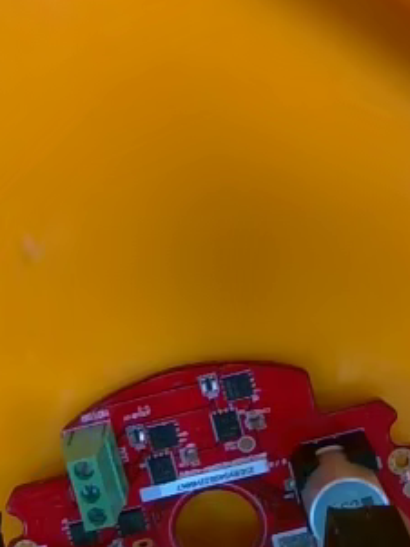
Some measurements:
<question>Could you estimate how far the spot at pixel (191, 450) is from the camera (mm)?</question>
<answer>156 millimeters</answer>
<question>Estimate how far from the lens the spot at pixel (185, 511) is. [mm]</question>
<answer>163 millimeters</answer>
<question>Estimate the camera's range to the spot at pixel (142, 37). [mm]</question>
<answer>128 millimeters</answer>
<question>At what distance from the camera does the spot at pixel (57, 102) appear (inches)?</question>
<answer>5.2 inches</answer>
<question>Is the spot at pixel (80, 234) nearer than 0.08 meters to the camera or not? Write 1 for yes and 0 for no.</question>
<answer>0</answer>
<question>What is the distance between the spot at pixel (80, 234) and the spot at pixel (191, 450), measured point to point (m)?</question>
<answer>0.052 meters</answer>
